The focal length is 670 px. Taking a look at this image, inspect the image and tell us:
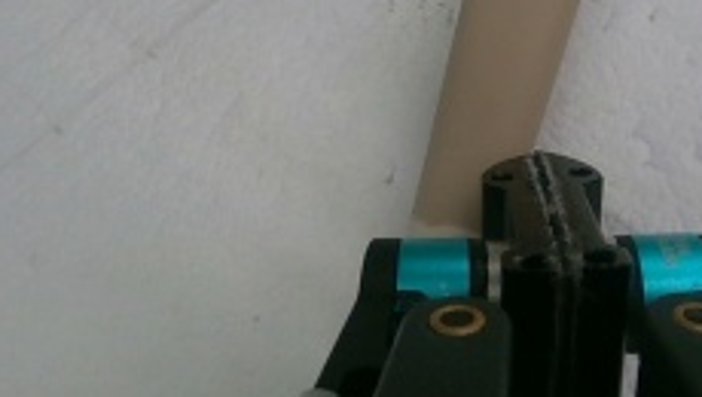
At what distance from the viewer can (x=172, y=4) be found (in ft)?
0.50

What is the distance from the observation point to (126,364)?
11.9 centimetres

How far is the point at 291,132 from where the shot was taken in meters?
0.13

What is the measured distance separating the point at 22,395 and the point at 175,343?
0.086 ft

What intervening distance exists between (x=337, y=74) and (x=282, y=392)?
6.3 cm

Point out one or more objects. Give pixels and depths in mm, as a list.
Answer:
- wooden spatula [523,19]: 113 mm

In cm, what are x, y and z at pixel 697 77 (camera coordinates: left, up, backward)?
(-6.8, 2.4, -12.0)

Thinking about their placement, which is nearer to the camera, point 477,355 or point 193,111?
point 477,355

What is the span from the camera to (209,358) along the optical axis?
0.12 m

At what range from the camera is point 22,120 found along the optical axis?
147mm

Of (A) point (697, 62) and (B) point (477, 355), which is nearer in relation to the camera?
(B) point (477, 355)

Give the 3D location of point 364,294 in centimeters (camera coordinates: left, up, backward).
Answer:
(-0.2, -1.2, -8.3)

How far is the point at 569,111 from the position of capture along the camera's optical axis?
123 mm

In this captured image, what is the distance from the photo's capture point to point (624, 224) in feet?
0.37

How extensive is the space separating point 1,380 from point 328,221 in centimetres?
6.0

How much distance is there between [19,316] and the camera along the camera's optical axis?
12.8 centimetres

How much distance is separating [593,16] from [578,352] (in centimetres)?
8.4

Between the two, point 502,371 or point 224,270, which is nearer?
point 502,371
